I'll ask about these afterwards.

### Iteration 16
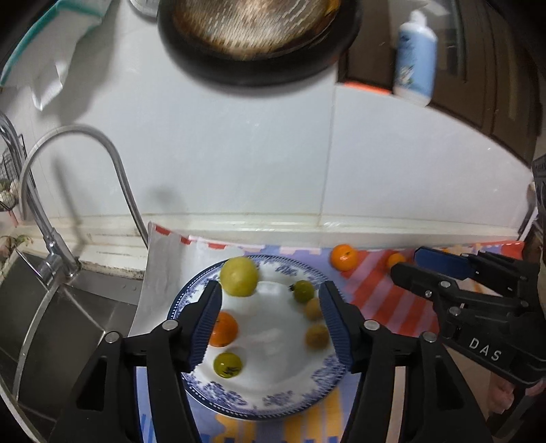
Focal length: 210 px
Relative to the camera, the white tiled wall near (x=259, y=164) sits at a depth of 0.261 metres.
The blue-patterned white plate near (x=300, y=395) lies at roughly 0.156 metres from the camera.
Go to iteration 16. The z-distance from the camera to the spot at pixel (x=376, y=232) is 0.307 metres.

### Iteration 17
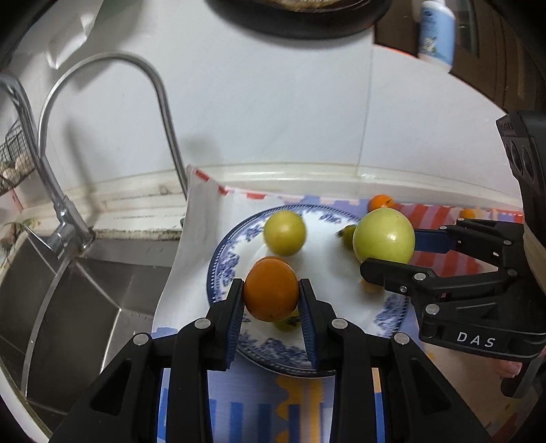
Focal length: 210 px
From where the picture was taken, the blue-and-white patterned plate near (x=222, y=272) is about 0.218 metres away.
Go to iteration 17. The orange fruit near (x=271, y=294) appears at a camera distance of 0.101 metres.

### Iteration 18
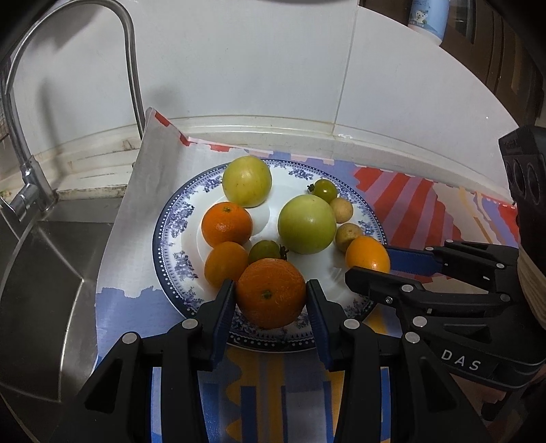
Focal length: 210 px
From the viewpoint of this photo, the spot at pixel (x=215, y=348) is 0.070 metres away.
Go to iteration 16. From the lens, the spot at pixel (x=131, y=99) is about 0.194 metres away.
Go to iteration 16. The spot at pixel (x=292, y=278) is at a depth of 0.280 metres.

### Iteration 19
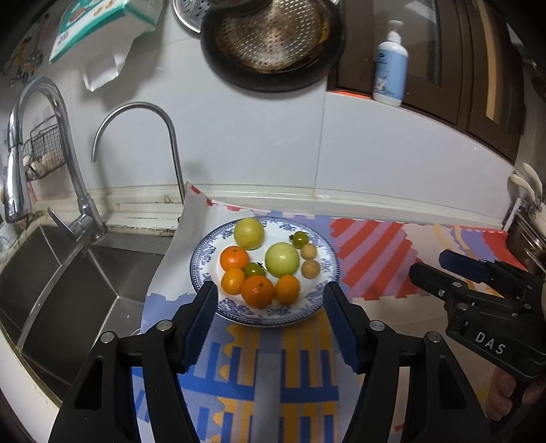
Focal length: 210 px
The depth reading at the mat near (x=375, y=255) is 0.337 metres.
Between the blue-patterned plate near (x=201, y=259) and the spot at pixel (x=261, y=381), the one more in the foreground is the spot at pixel (x=261, y=381).
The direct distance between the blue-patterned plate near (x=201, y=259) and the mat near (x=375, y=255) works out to 0.293 metres.

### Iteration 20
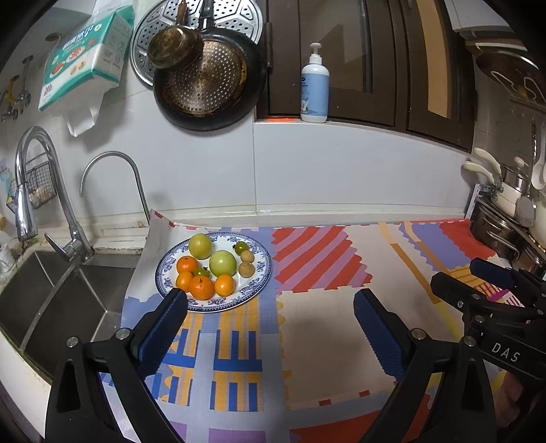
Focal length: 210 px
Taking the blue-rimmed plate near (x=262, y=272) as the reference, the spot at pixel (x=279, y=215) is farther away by 0.121 metres.
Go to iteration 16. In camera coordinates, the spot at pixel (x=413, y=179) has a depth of 0.260 metres.
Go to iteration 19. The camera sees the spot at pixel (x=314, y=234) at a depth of 0.360 metres.
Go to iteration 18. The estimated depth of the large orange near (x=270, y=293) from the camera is 0.101 metres.
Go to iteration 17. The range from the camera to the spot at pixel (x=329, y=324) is 0.077 metres.
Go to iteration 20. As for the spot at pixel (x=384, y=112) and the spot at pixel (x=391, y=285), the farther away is the spot at pixel (x=384, y=112).
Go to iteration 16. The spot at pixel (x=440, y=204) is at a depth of 0.281 metres.
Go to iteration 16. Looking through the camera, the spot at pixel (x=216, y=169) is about 0.266 metres away.
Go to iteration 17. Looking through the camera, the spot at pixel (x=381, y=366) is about 0.061 metres away.
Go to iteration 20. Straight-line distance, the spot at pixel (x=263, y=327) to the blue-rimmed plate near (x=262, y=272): 0.105 metres.
